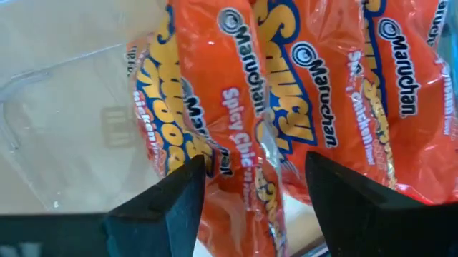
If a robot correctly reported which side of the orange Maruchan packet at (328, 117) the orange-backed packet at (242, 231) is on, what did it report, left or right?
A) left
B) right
A
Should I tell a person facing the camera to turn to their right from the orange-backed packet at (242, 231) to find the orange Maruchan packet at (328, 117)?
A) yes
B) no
B
